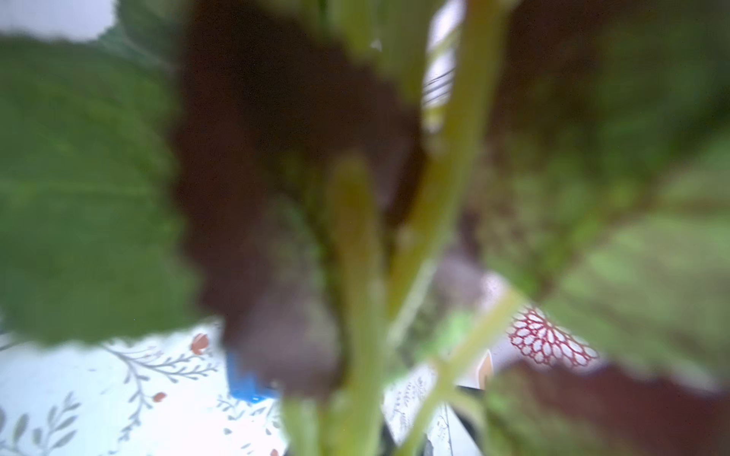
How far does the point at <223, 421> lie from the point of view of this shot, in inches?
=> 6.2 in
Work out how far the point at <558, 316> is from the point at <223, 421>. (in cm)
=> 18.6 cm
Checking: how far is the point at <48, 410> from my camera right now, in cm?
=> 10.8 cm
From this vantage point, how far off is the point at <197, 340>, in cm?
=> 15.5 cm
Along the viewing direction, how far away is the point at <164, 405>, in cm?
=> 13.8 cm
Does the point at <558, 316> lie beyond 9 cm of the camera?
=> no
